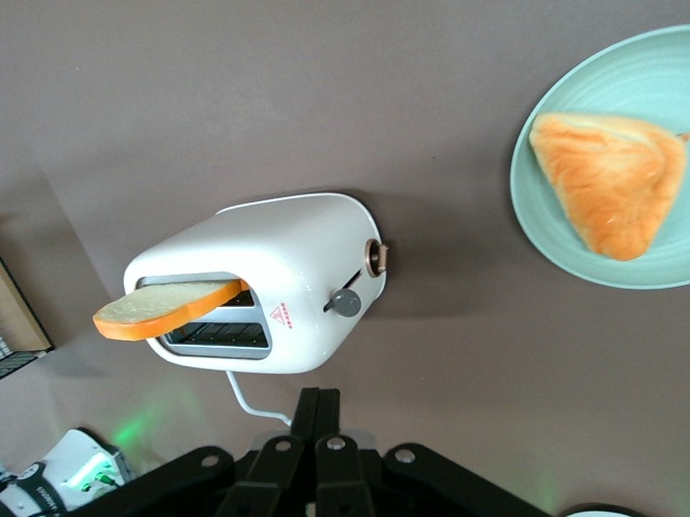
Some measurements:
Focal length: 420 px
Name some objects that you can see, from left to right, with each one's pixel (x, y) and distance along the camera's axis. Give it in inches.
1. bread slice: [149, 311]; 13.0 in
2. white toaster: [312, 265]; 13.1 in
3. bread slice: [616, 180]; 12.1 in
4. light green plate: [646, 77]; 12.1 in

